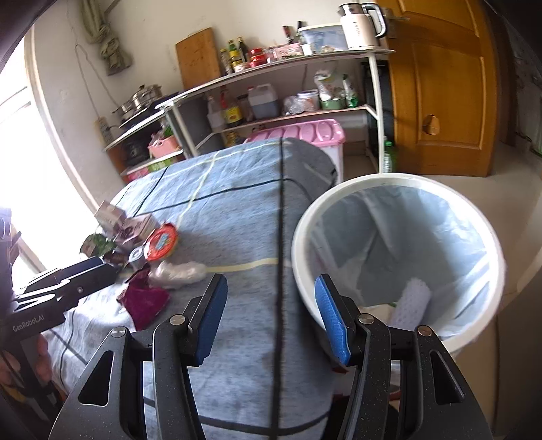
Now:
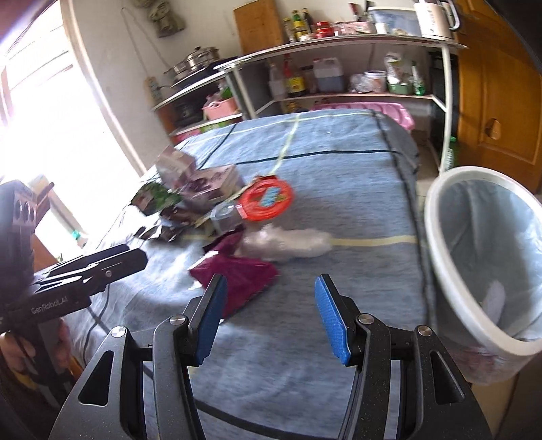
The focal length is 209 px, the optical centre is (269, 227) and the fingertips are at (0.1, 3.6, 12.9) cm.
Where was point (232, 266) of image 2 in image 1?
[142, 294]
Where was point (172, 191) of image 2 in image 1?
[108, 239]
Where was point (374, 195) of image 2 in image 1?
[249, 226]
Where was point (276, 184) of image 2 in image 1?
[167, 231]
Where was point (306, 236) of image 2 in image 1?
[186, 268]
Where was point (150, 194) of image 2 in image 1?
[93, 243]
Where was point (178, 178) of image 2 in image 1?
[112, 228]
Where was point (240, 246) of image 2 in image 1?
[148, 278]
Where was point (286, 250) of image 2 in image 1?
[174, 279]
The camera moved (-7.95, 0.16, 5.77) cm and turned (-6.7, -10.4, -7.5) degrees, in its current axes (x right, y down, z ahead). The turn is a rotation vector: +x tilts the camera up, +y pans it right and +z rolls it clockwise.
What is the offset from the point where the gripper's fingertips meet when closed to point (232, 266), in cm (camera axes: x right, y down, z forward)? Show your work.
In image 1: (142, 294)
Lens distortion: too large to triangulate
Depth by eye ≈ 14.4 cm
Right of the camera = (x - centre x) × depth / focal length = (232 - 269) × 14.4 / 209 = -2.5 cm
Down from the camera = (y - centre y) × depth / focal length = (266 - 227) × 14.4 / 209 = 2.7 cm
Offset = (right, down, depth) - fingertips = (-2.5, 2.7, 14.4) - (0.1, 3.6, 12.9) = (-2.6, -0.9, 1.5) cm
Would the fingertips close on that exact spot? no
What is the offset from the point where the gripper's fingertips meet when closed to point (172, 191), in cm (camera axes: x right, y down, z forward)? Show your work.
In image 1: (108, 239)
Lens distortion: too large to triangulate
Depth by eye ≈ 23.8 cm
Right of the camera ≈ -12.1 cm
Down from the camera ≈ -4.6 cm
Offset = (right, down, depth) - fingertips = (-12.1, -4.6, 23.8) - (0.1, 3.6, 12.9) = (-12.2, -8.2, 10.9) cm
Would the fingertips close on that exact spot? no
